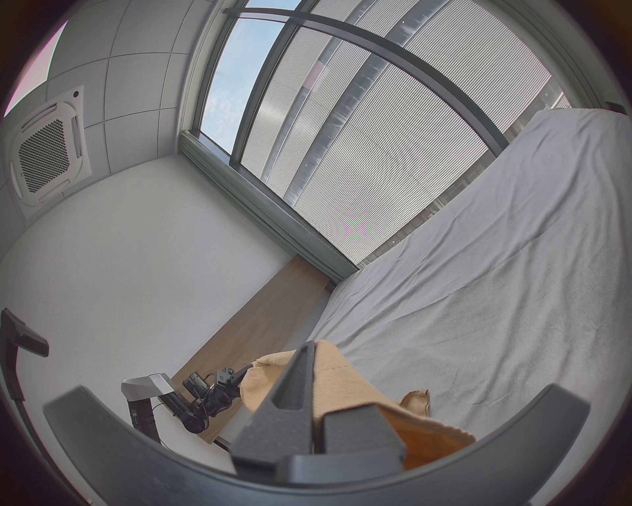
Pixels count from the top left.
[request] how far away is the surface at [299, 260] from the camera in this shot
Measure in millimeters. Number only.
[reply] 1570
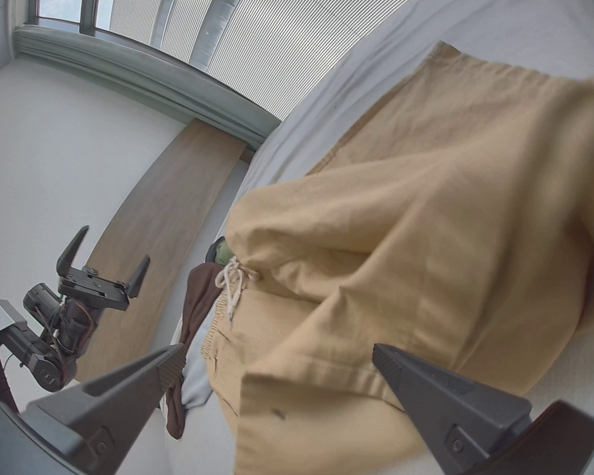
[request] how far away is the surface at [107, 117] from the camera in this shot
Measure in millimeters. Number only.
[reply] 815
